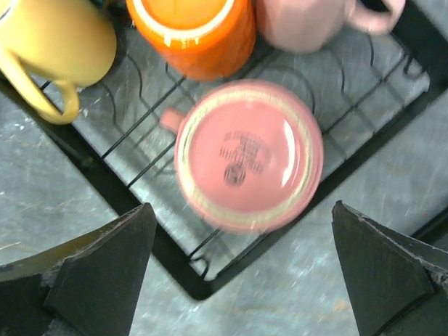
Prompt: Should someone who says the handle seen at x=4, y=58 appears right of the gripper in the wrist camera view be corrected?
Response: yes

Prompt: Cropping away the lower part of the picture bit by bit, which of the handle or the pink ghost mug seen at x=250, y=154 is the last to remain?
Response: the handle

Prompt: In 'from the camera, the pink ghost mug is on the ___ of the handle', which option is incorrect, right or left?
Response: left

Prompt: Which is safer from a crop that removes the top part of the photo, the pink ghost mug or the handle?
Response: the pink ghost mug

